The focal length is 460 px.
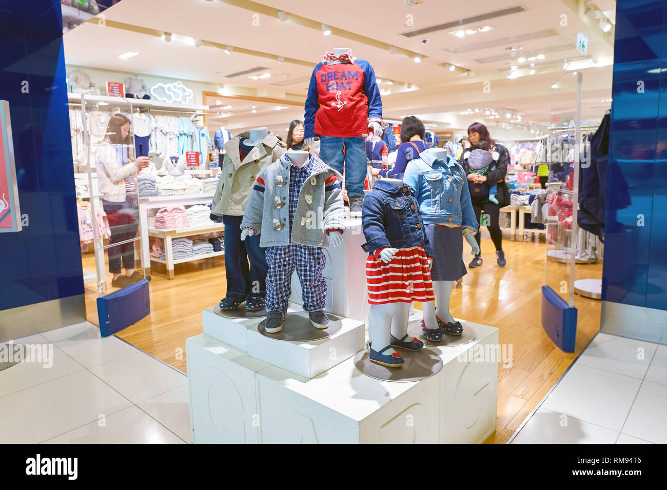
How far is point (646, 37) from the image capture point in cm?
345

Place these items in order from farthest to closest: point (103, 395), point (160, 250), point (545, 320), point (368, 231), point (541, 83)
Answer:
point (541, 83) > point (160, 250) > point (545, 320) > point (103, 395) > point (368, 231)

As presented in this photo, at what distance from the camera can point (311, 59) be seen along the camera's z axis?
822cm

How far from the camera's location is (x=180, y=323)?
414 centimetres

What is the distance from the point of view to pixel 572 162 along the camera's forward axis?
11.2 ft

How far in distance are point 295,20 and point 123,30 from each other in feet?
7.54

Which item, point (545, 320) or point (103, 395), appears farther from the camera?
point (545, 320)

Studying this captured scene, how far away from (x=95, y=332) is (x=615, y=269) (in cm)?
441

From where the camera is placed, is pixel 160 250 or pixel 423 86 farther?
pixel 423 86

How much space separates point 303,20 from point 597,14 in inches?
157

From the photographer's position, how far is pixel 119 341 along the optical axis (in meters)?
3.76

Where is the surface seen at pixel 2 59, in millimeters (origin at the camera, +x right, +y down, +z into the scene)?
(-2643, -1484, 3666)

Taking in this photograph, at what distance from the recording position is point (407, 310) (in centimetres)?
217

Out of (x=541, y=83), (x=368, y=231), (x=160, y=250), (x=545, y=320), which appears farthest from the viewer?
(x=541, y=83)

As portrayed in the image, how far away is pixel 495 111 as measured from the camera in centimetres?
1417

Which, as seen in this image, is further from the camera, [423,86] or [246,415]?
[423,86]

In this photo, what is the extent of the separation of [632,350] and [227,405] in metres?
3.02

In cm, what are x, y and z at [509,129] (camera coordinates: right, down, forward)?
(759, -499, 1975)

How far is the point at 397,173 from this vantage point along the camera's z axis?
453 cm

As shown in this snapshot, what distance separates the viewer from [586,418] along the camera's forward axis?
2463mm

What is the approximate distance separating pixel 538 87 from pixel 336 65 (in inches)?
349

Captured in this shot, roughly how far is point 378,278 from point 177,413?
150 centimetres

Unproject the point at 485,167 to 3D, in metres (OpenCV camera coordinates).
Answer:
(1.80, -0.92, 5.43)
